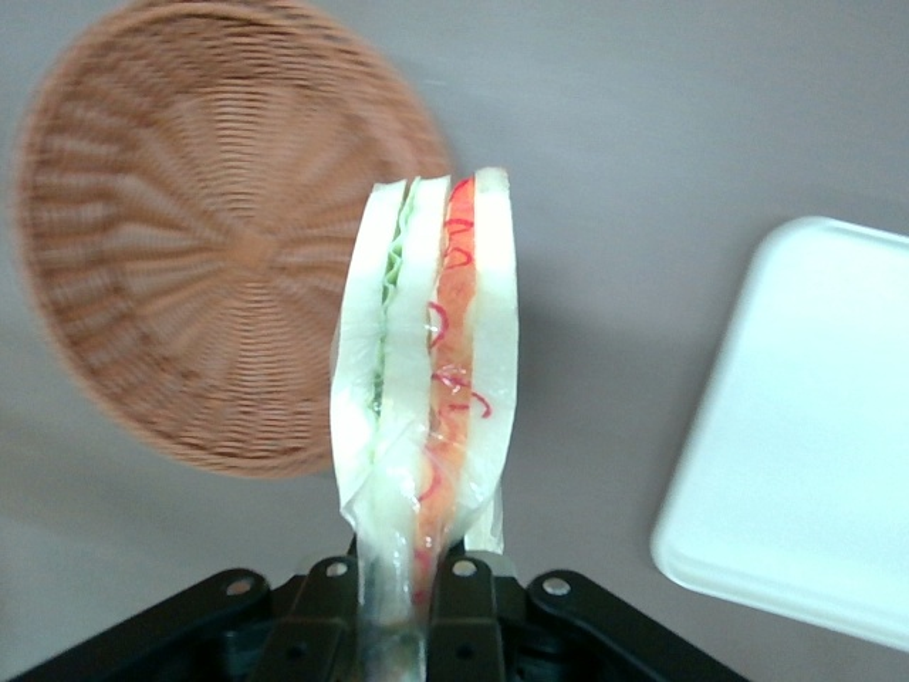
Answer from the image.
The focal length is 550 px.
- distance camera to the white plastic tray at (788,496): 37.9 cm
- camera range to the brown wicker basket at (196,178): 36.9 cm
